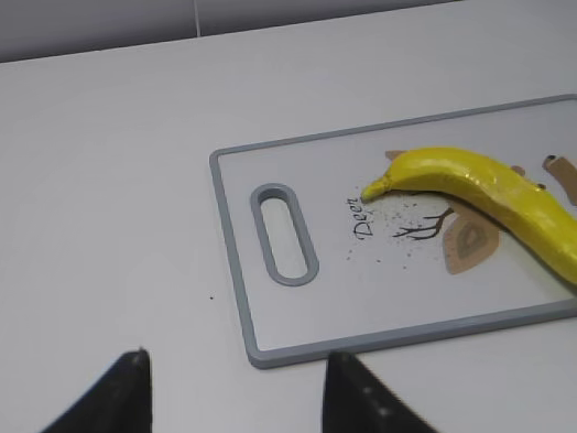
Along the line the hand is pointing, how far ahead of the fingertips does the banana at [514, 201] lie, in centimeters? ~29.7 cm
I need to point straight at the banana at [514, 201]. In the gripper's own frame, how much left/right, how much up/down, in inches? 8.4 in to the right; 1.5 in down
